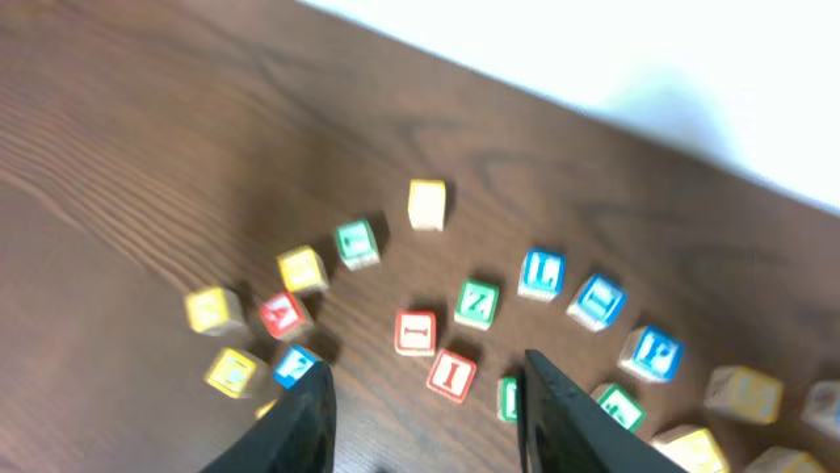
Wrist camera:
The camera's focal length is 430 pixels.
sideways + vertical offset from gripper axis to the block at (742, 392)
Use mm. 236 millimetres to the right, 160 millimetres down.
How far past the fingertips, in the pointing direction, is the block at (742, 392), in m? 0.161 metres.
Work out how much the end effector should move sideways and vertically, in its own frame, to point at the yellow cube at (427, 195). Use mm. 8 millimetres to the right, 54 millimetres down.
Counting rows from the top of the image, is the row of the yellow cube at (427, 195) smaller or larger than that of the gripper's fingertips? Smaller.
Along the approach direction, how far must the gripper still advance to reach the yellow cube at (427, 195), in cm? 28.6 centimetres.
